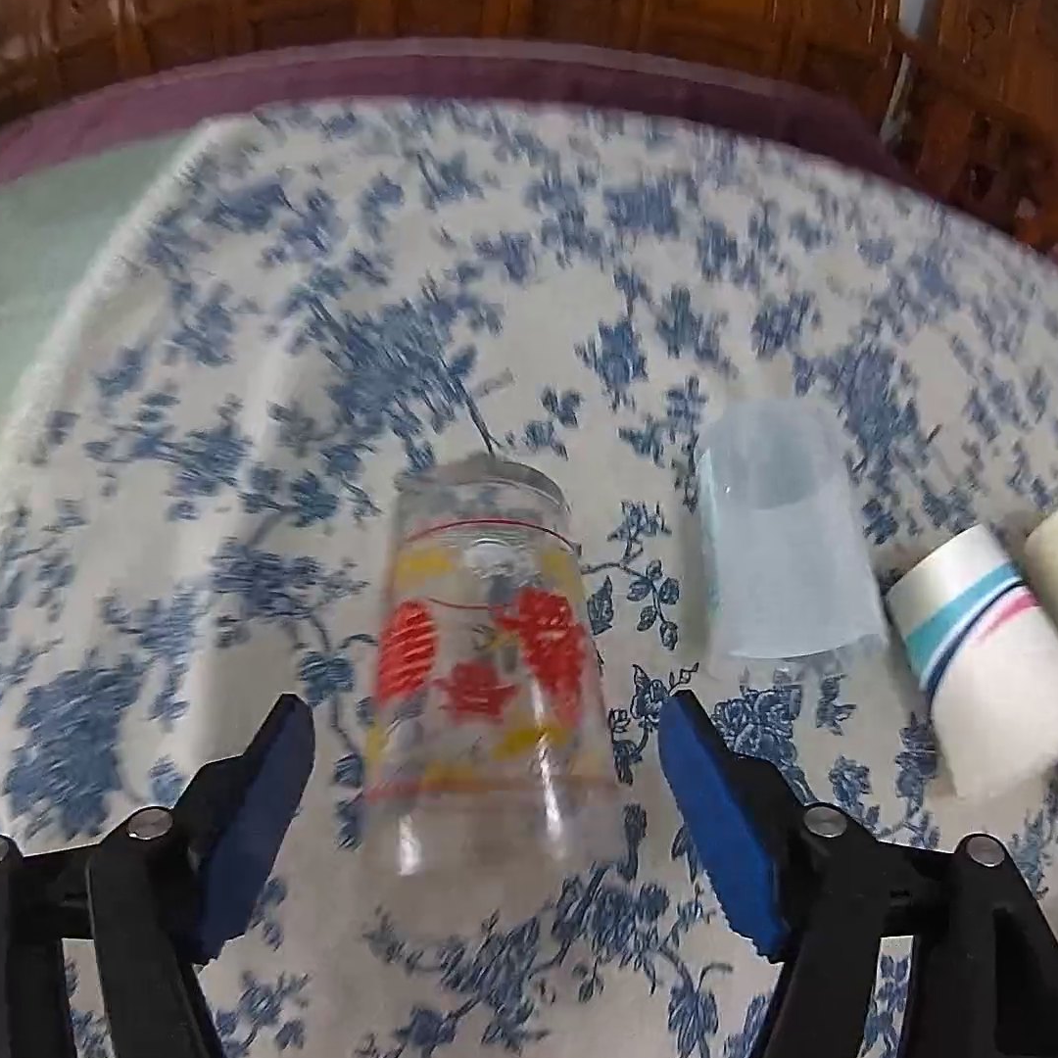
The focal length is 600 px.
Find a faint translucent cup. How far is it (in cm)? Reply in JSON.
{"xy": [490, 759], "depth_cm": 12.3}
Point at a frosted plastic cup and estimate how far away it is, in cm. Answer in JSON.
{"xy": [790, 573], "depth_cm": 16.6}
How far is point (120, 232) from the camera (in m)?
0.294
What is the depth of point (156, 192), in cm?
31.5
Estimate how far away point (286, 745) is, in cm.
10.2
